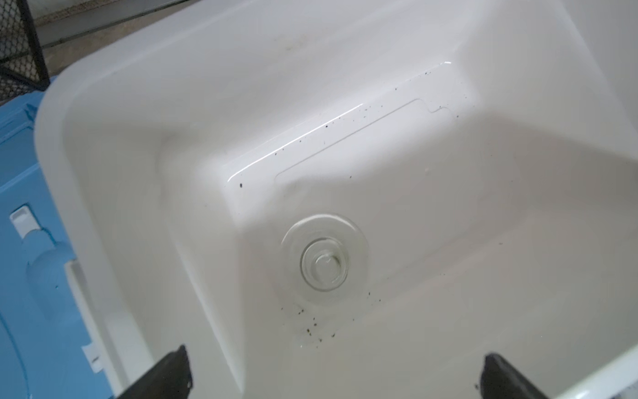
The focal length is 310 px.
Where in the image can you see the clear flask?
[324, 259]

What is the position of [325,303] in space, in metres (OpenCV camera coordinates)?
(0.007, 0.095, 0.304)

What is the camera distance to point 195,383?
0.527ft

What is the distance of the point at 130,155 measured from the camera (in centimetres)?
18.6

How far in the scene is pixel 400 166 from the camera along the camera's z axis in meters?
0.31

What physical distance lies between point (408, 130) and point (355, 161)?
0.06 m

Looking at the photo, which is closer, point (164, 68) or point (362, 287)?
point (164, 68)

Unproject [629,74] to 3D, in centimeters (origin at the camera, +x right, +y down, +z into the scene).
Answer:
(18.5, -6.9, 17.4)

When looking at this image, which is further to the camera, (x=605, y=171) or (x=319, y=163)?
(x=319, y=163)

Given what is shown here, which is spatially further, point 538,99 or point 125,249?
point 538,99

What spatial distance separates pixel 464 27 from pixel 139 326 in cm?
30.9

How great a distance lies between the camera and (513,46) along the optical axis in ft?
0.78

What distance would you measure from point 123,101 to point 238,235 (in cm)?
16.9

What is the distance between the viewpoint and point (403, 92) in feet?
1.04

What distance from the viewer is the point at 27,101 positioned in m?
0.32

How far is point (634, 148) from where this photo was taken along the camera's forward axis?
18.7cm

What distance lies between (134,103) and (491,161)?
31.1 cm

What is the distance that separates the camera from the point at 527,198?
30.7 centimetres
